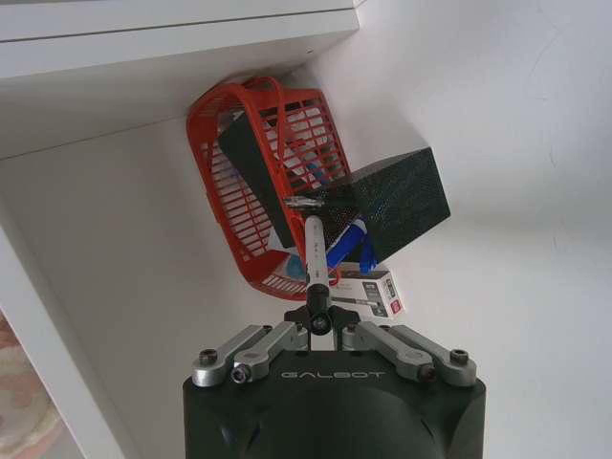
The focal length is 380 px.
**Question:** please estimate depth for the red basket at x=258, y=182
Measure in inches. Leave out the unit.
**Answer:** 18.3

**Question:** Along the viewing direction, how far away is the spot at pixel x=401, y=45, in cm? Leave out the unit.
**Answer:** 32.8

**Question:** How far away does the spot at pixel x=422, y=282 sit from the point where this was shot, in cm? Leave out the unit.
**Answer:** 42.1

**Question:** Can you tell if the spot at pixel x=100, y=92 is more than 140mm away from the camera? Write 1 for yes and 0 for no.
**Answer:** 1

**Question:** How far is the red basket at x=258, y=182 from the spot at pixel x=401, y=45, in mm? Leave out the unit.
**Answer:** 222

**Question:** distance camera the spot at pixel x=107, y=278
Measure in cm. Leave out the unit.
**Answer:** 43.2

